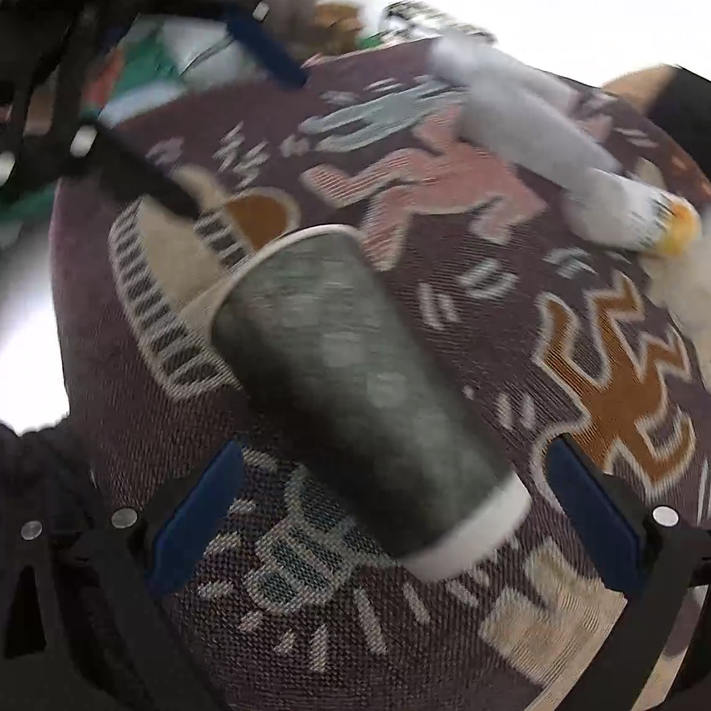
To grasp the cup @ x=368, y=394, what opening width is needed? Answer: 59 millimeters.
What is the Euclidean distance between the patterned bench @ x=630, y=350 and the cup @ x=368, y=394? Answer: 216 millimeters.
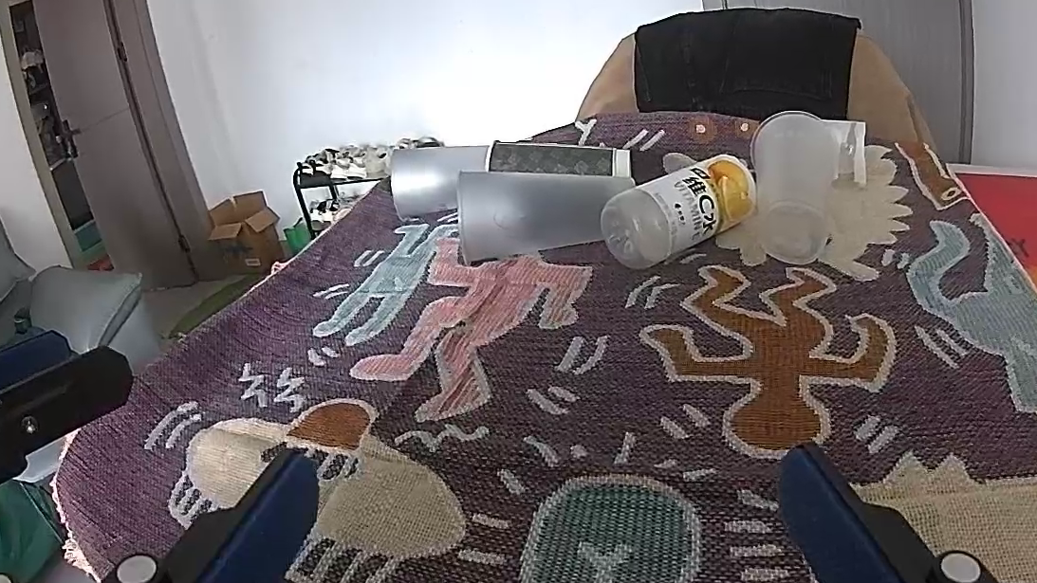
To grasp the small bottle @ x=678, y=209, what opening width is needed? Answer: 59 millimeters.
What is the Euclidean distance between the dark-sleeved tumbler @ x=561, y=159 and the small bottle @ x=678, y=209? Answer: 151 millimeters.
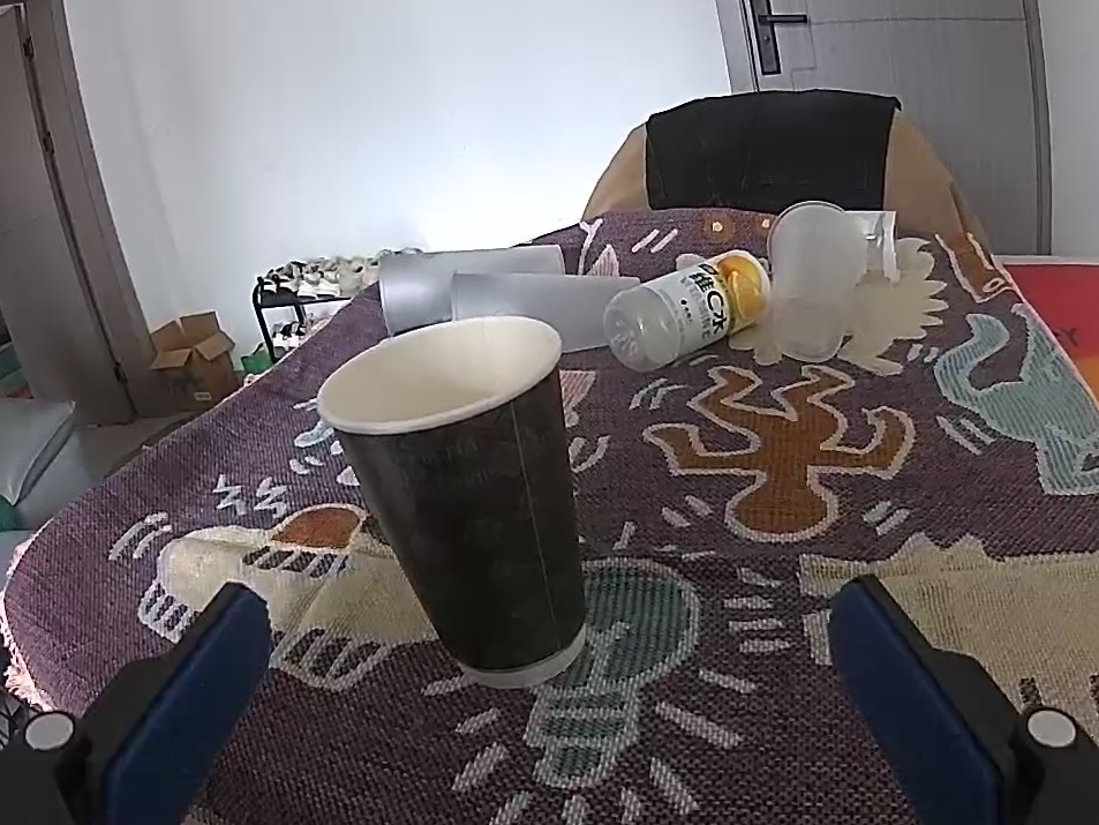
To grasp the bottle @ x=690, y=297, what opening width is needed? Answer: 61 millimeters.
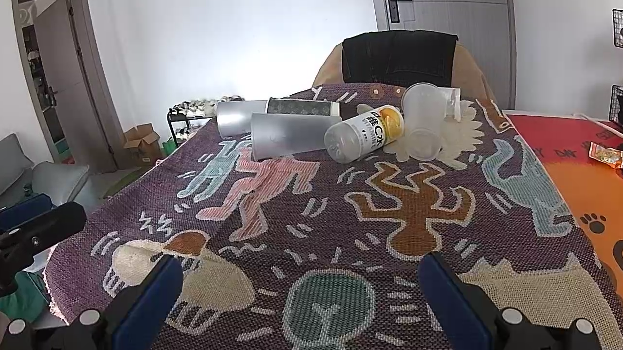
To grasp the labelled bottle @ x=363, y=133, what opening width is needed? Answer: 60 millimeters.
